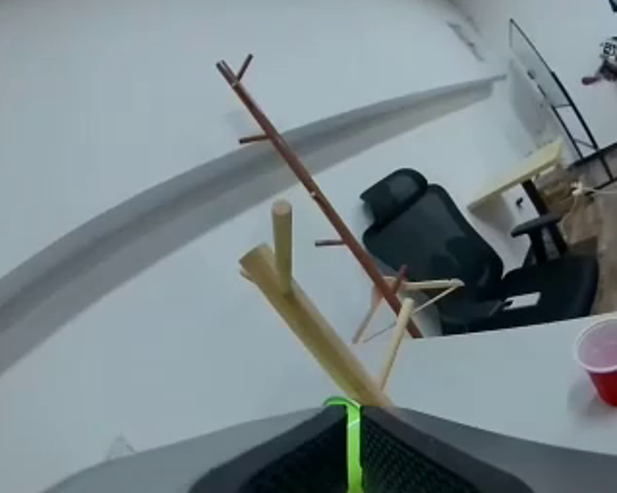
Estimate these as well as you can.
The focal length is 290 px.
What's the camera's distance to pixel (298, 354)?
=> around 96.4 cm
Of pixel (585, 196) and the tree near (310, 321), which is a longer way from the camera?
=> pixel (585, 196)
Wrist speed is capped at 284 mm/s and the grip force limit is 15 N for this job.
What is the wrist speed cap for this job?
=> 284 mm/s
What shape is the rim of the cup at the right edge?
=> Round
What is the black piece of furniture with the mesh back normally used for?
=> It is used for sitting on, usually at a desk.
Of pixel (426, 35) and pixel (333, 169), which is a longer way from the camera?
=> pixel (426, 35)
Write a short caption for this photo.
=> Tilted gripper view of an office corner
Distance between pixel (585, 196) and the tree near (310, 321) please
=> around 313.9 cm
